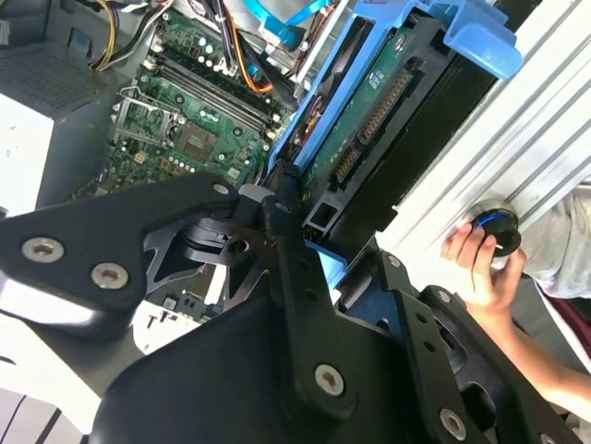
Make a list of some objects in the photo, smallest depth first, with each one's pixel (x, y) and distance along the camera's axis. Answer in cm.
green motherboard: [384, 83], 10.7 cm
green motherboard: [185, 114], 42.8 cm

